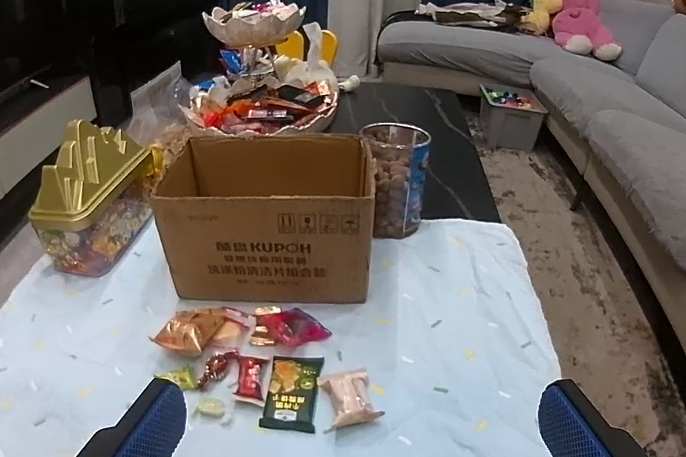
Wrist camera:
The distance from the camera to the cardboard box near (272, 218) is 42 cm.
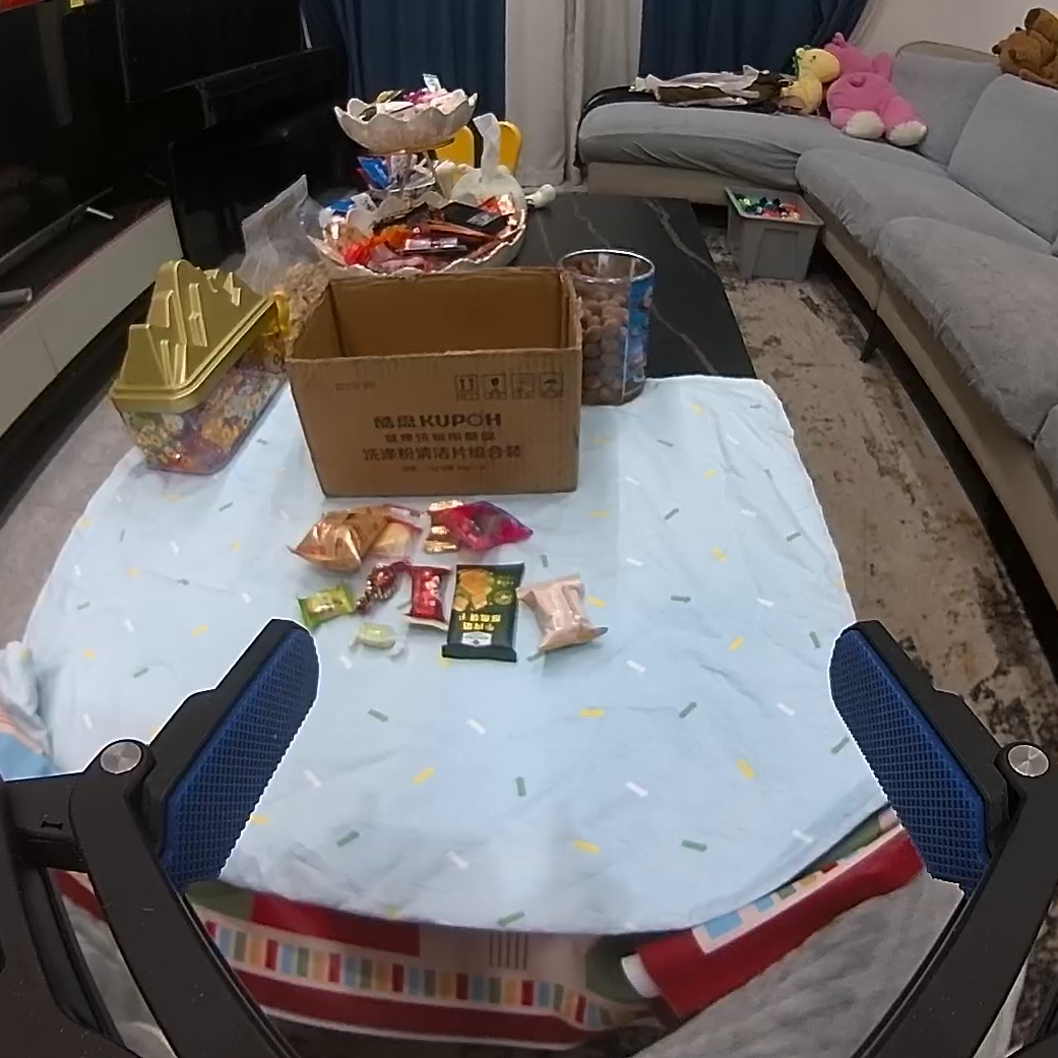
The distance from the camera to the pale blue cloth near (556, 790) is 34 cm.
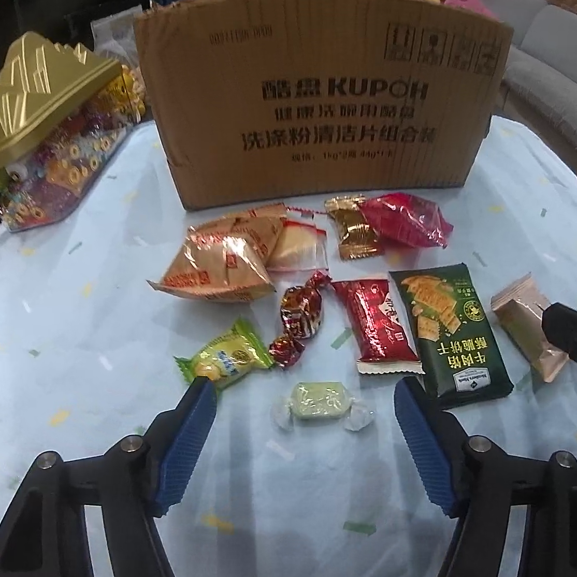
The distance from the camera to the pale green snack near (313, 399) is 14 cm.
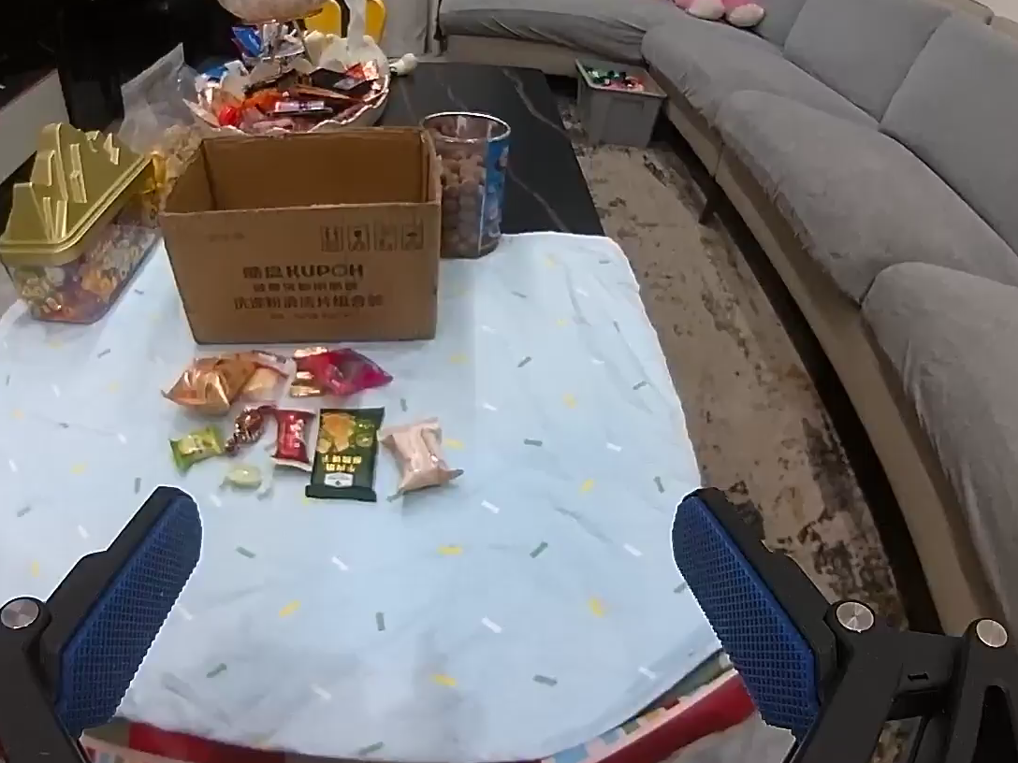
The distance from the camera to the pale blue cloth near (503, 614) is 34 cm.
